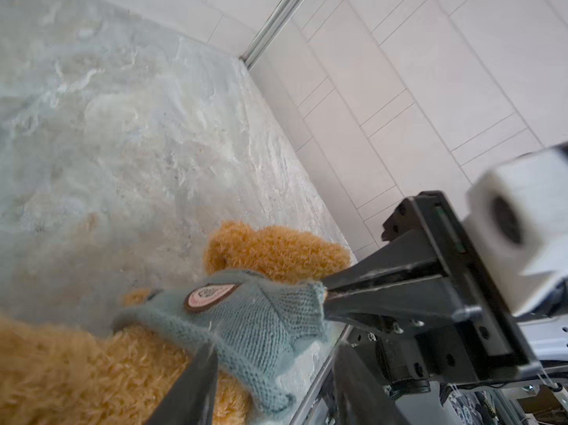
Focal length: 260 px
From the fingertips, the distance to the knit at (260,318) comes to 0.046 m.
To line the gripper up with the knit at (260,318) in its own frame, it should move 0.006 m left and 0.025 m down.
